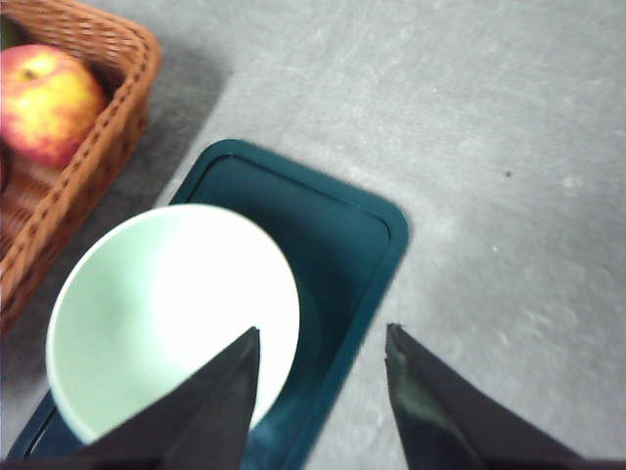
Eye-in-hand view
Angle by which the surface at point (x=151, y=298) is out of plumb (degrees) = 51
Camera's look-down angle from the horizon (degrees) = 71
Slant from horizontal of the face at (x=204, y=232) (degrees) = 70
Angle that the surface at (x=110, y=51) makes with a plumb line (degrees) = 27
